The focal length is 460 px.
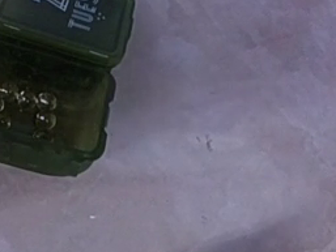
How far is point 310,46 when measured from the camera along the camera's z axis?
0.196m

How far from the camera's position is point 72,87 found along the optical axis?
12.9 cm

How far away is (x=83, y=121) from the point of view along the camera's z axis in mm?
124

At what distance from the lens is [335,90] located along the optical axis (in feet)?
0.617

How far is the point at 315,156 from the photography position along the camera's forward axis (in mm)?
166

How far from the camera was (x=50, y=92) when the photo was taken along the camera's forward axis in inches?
5.19

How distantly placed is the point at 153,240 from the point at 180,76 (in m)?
0.060

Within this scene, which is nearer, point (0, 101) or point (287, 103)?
point (0, 101)

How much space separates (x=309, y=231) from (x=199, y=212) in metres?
0.040

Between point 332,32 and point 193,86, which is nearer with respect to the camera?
point 193,86

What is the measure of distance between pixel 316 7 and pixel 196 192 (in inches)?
4.89

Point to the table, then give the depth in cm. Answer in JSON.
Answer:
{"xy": [280, 42], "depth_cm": 18.9}

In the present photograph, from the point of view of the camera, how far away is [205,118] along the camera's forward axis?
0.156 metres

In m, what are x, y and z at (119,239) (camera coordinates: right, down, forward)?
(-0.014, 0.032, 0.125)

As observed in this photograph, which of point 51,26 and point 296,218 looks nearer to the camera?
point 51,26

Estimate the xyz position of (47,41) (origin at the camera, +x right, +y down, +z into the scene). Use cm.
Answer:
(-3.2, -2.2, 12.0)

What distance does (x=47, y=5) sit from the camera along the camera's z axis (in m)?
0.124

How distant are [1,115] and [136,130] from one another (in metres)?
0.042
